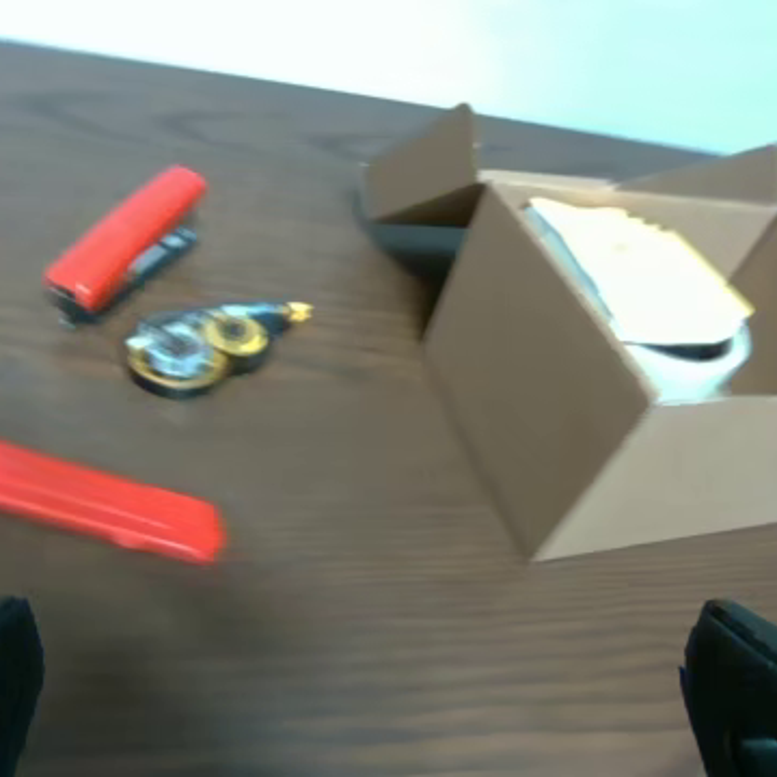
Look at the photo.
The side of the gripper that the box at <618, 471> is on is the right.
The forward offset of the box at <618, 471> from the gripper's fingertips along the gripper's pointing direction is 0.141 m.
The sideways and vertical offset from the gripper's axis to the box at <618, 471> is 0.093 m to the right and 0.064 m down.
